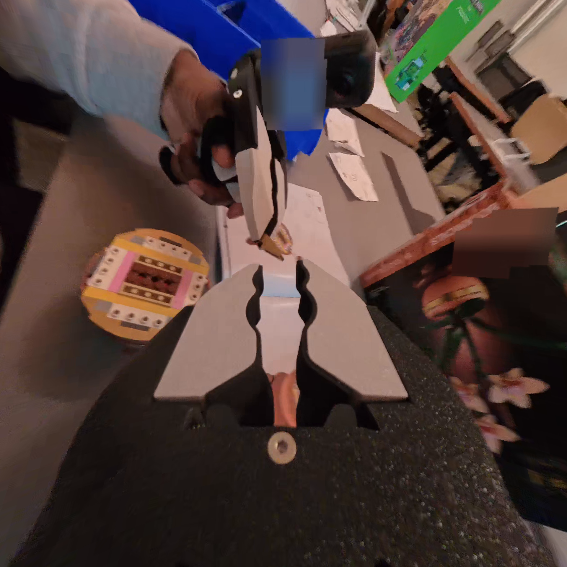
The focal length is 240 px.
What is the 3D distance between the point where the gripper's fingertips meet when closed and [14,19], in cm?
30.4

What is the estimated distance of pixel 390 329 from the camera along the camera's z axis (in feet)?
0.273

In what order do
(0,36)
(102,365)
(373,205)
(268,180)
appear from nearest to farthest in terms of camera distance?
1. (268,180)
2. (102,365)
3. (0,36)
4. (373,205)

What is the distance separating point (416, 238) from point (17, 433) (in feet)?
1.325

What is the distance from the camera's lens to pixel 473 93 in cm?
174.5

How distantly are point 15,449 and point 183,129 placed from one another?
25.7cm

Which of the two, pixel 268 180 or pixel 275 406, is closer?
pixel 268 180

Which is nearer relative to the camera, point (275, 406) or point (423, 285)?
point (275, 406)

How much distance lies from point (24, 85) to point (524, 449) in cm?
59.4

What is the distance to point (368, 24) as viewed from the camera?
3184 millimetres

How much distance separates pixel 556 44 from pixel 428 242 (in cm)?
581.4

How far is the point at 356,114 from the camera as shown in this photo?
636 mm

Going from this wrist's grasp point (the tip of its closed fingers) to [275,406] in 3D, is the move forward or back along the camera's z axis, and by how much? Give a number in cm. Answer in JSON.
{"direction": "forward", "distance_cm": 8.7}

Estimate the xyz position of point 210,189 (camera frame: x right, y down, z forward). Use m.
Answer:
(-0.060, -0.077, 0.195)

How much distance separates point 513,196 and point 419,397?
272 mm

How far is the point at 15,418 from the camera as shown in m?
0.152

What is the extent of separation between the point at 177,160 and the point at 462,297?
299mm

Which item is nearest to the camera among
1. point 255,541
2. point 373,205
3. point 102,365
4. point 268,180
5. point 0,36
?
point 255,541

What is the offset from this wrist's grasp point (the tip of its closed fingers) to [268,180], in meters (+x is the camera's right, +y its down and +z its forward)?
(-0.009, -0.060, 0.019)

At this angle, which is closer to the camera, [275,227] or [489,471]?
[489,471]

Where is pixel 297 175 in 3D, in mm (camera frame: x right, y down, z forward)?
(24, -182, 400)

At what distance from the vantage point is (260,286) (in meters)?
0.125

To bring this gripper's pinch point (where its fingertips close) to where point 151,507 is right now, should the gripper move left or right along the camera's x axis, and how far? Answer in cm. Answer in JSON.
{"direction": "left", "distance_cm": 2.2}

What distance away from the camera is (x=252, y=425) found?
21.4cm

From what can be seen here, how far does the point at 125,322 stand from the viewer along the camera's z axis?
0.483ft

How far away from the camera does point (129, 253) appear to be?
0.164 metres

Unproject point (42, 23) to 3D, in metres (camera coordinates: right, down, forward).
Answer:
(-0.196, -0.211, 0.193)
